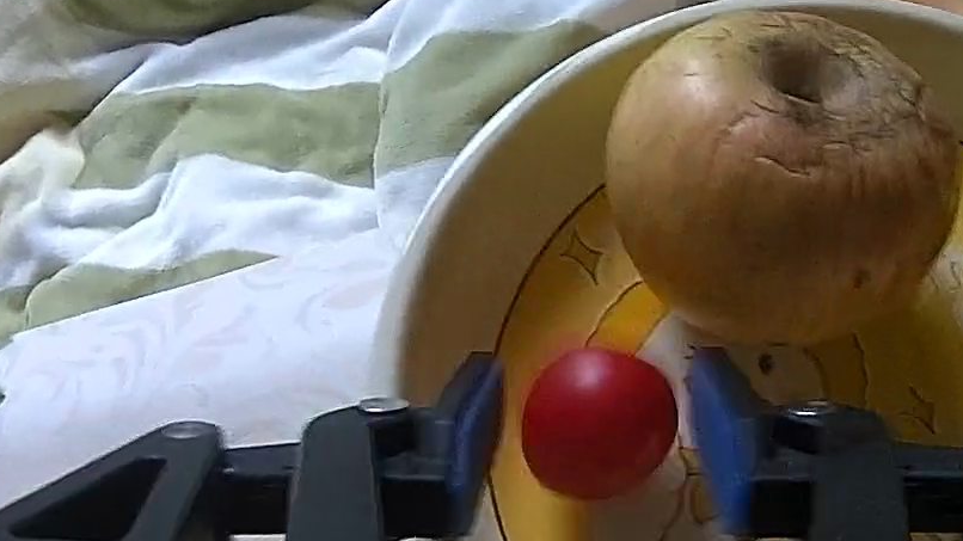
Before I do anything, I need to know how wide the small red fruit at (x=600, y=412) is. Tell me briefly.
The real-world width of the small red fruit at (x=600, y=412) is close to 1.2 in.
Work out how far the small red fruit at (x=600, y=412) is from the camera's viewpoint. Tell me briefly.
The distance between the lens and the small red fruit at (x=600, y=412) is 6.4 in.
